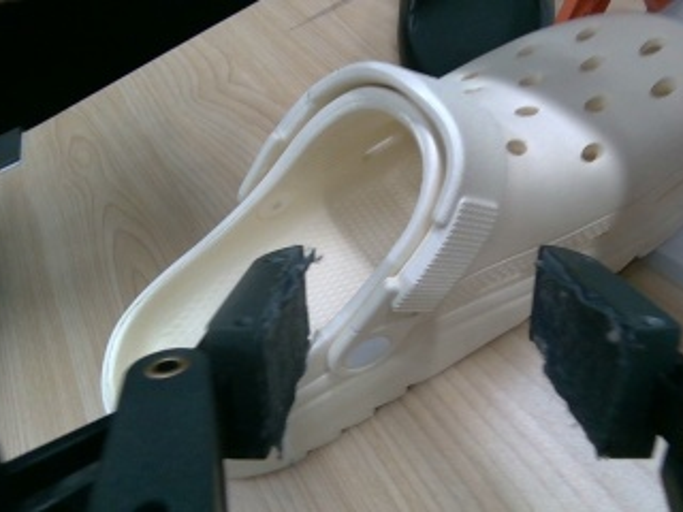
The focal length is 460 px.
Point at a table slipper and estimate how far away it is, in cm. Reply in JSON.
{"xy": [438, 218], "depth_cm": 13.2}
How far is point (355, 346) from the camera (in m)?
0.152
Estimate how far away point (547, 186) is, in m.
0.145
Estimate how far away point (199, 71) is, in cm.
36.3
